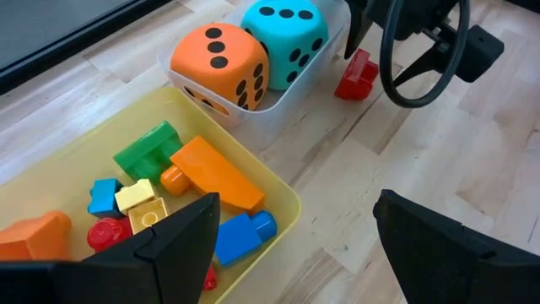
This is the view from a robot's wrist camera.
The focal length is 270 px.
Could you tell me the width of the orange die at (x=220, y=57)? A rough figure will do.
0.10 m

So how far away from us is the orange die at (x=220, y=57) in this picture? A rough figure will do.
0.26 m

Along the viewing direction, how far away is the pale yellow-green block at (x=150, y=211)? A rough figure will do.
0.25 m

